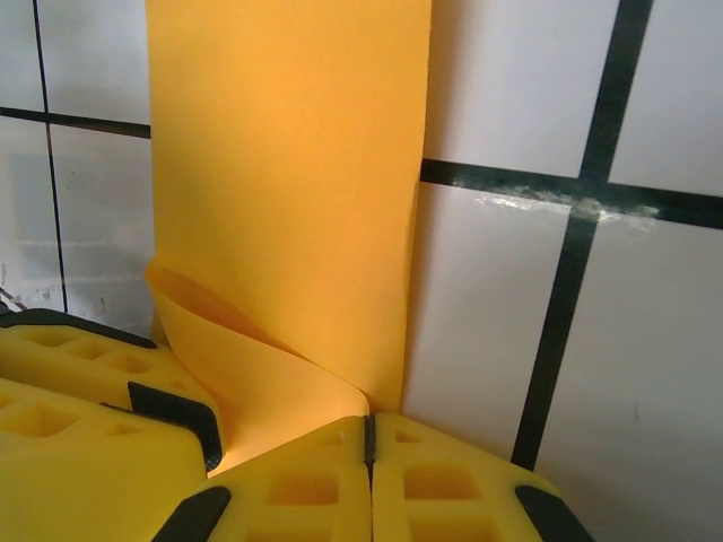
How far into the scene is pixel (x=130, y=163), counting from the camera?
About 14.1 cm.

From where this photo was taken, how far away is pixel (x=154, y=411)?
10.3 cm or so.

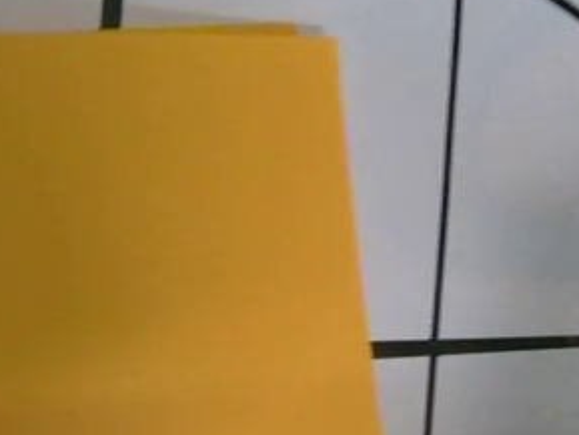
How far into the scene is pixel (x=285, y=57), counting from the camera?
About 14.5 cm.

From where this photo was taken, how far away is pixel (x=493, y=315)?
21.4 cm or so.

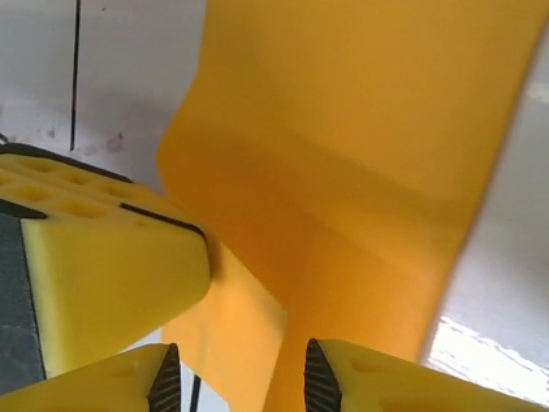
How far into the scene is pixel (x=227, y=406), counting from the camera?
About 18.2 cm.

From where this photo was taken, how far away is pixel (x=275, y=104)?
14.4 cm or so.

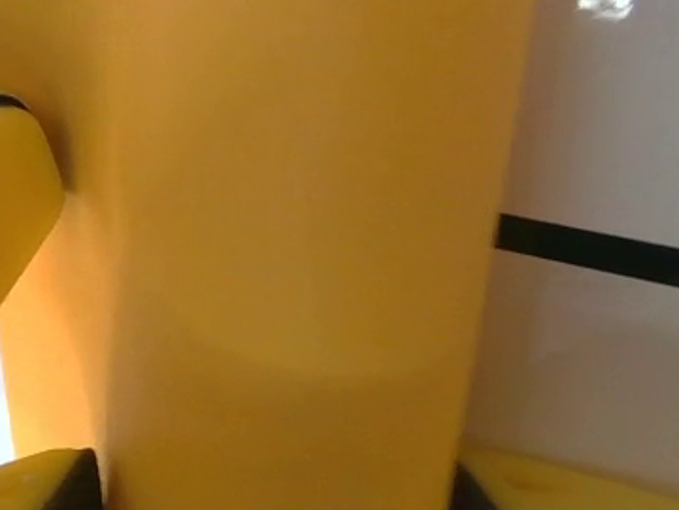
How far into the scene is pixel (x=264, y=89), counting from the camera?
About 6.3 cm.

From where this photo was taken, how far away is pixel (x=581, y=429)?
8.6 cm or so.

